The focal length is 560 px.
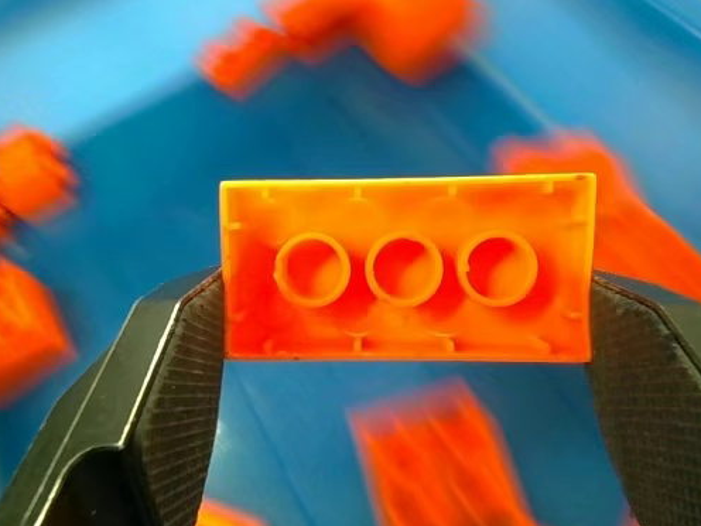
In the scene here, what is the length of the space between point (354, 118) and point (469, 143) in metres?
0.041

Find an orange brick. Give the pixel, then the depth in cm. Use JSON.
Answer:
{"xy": [407, 267], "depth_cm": 9.4}

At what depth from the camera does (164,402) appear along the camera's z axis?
64mm

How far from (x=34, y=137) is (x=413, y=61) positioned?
0.144m

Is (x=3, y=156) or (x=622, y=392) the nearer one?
(x=622, y=392)

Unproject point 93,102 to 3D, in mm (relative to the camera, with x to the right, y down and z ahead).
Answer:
(-99, -62, 207)

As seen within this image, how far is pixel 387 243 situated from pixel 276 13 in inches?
6.18

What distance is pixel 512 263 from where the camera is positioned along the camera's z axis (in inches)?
3.62

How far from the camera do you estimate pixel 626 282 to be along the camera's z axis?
0.287ft

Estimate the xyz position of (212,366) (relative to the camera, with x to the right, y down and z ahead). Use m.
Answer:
(-0.021, 0.016, 0.084)

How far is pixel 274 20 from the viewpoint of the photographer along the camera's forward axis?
0.709 feet

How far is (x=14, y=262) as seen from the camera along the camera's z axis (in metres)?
0.193

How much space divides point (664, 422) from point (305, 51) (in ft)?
0.593

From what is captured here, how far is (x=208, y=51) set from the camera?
21.5cm

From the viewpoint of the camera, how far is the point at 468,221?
93mm

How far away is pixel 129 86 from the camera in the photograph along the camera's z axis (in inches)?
8.22

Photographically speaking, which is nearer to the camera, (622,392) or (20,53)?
(622,392)

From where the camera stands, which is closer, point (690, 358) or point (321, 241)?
point (690, 358)
